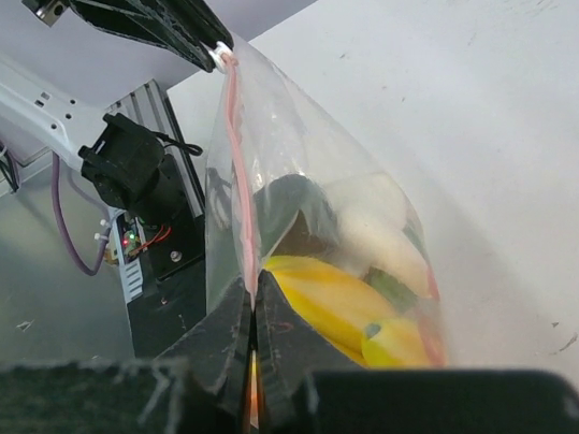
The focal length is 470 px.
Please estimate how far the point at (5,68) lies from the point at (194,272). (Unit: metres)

Around 0.293 m, point to point.

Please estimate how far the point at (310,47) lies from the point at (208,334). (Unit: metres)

Around 0.669 m, point to point.

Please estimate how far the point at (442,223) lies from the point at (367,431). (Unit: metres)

Around 0.458 m, point to point.

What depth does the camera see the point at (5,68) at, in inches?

The depth is 17.7 in.

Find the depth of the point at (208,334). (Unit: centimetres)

About 8.8 cm from the camera.

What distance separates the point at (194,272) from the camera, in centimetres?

Estimated at 52.9 cm.

